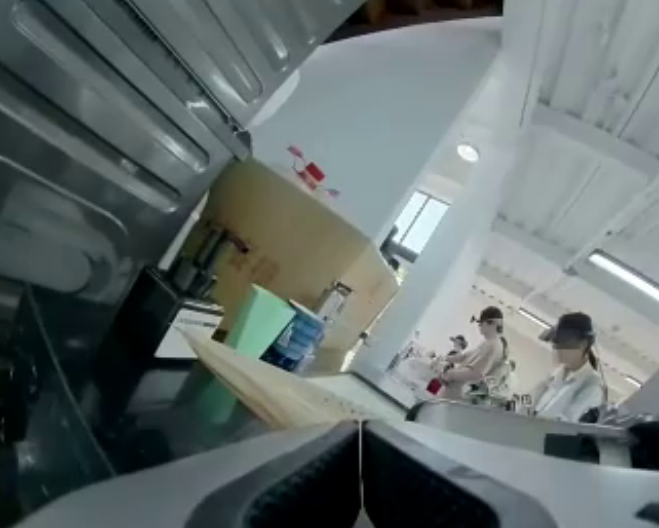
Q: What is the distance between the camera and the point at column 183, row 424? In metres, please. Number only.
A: 0.20
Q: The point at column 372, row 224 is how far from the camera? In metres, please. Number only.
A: 1.32
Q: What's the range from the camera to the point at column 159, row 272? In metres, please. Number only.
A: 0.28
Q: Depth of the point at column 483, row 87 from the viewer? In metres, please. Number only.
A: 1.41
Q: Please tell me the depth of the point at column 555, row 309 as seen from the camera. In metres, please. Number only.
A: 3.88
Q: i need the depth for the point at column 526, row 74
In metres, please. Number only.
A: 1.44
